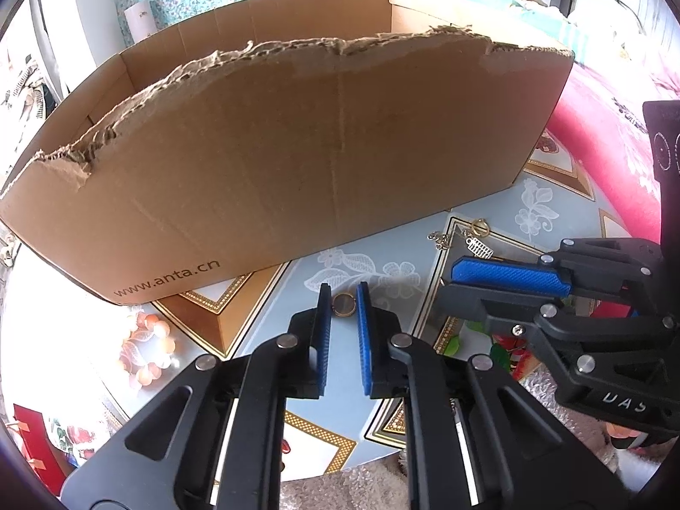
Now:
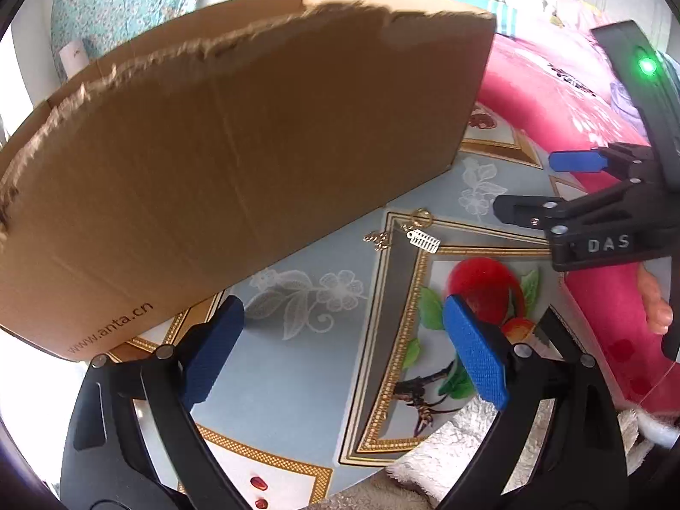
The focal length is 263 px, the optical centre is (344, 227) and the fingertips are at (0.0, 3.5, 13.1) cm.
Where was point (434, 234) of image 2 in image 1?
[489, 245]
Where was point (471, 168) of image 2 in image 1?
[530, 189]
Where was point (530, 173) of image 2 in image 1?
[582, 204]
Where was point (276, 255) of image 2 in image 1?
[347, 236]
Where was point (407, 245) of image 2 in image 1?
[464, 250]
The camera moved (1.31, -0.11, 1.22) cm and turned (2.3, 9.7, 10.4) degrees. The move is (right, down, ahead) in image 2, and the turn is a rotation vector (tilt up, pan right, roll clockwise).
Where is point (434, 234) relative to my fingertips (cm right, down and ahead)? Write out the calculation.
Same point in image 1: (489, 245)
Lens distortion: too large to triangulate
Estimated depth ~ 14.3 cm
Right of the camera ~ 5.1 cm
Down from the camera ~ 0.4 cm
From the fingertips = (right, down, depth) - fingertips = (5.1, 0.4, 14.3) - (0.0, 3.5, 13.1) = (5.1, -3.1, 1.2) cm
Is that point where the fingertips would close? no
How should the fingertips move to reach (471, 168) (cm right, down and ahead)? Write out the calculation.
Same point in image 1: (530, 189)
Lens distortion: too large to triangulate
Estimated depth ~ 17.7 cm
Right of the camera ~ 9.5 cm
Down from the camera ~ -4.4 cm
From the fingertips = (right, down, depth) - fingertips = (9.5, -4.4, 17.7) - (0.0, 3.5, 13.1) = (9.5, -7.9, 4.6) cm
Is that point where the fingertips would close? no
